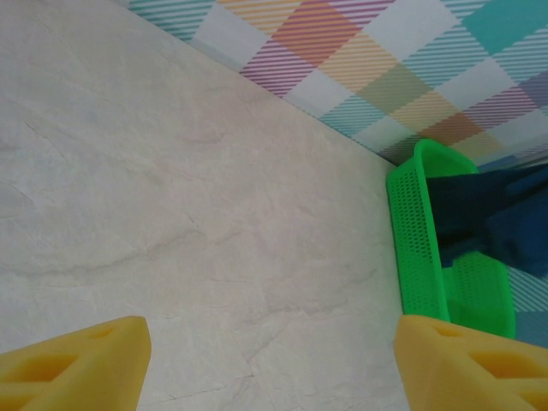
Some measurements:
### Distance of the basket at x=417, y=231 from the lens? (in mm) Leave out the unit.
587

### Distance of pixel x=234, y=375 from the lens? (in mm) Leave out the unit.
386

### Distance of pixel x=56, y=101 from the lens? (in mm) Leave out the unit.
352

